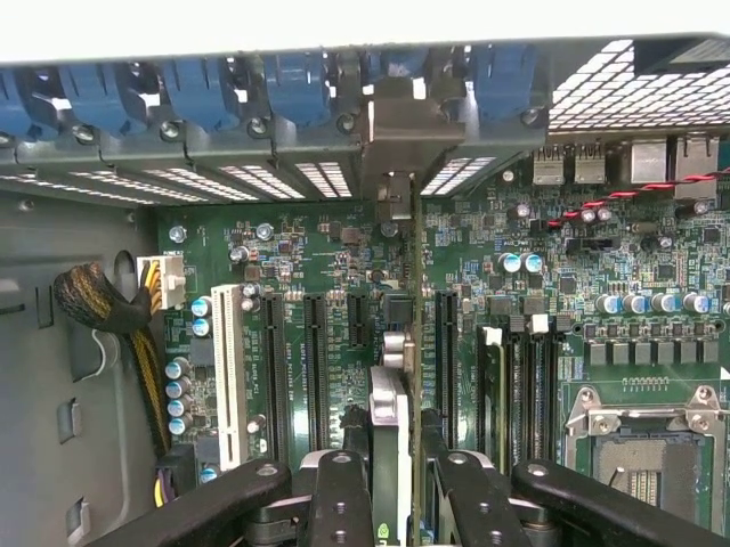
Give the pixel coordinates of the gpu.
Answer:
(400,342)

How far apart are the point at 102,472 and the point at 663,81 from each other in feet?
0.779

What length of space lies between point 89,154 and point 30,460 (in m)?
0.106

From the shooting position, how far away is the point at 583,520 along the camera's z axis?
0.088 metres

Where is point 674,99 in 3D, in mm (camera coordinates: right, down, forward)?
(97, -56, 139)

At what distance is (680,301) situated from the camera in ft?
0.691

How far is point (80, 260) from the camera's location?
16.9 cm

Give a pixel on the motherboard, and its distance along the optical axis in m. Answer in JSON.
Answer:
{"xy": [640, 261], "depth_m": 0.210}

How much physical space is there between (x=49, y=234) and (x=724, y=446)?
30.5cm

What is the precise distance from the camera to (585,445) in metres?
0.216

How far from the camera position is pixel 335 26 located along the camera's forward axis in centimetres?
5.9

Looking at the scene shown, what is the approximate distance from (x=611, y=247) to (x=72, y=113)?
0.213 metres

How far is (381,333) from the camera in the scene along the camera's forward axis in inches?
8.49

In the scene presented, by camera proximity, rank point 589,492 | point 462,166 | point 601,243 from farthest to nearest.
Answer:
point 601,243
point 462,166
point 589,492

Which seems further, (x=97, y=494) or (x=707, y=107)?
(x=97, y=494)

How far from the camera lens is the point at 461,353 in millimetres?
215

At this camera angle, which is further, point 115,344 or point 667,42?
point 115,344

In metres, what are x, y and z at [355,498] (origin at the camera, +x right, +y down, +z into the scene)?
(-0.002, 0.044, 0.089)

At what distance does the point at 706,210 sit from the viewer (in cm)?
19.7
